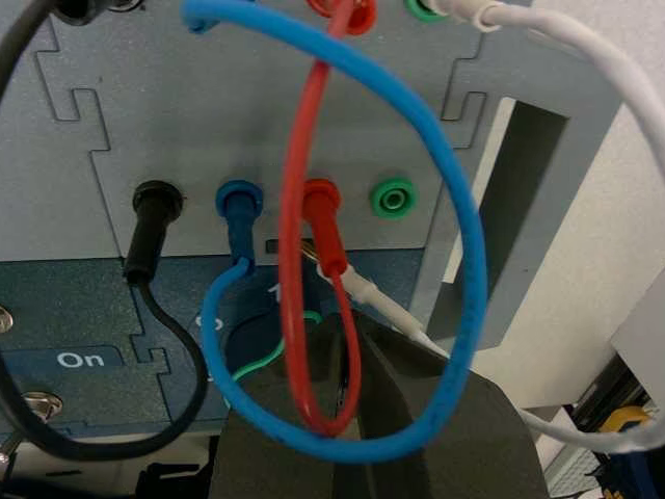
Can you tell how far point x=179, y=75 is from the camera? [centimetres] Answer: 10.5 centimetres
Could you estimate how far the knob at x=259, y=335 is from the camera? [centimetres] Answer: 15.7 centimetres
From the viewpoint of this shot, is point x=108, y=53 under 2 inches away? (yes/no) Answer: No
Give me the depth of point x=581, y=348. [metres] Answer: 0.367 metres
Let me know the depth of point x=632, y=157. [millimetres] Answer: 248 millimetres
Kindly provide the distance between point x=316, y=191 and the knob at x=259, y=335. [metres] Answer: 0.060 metres
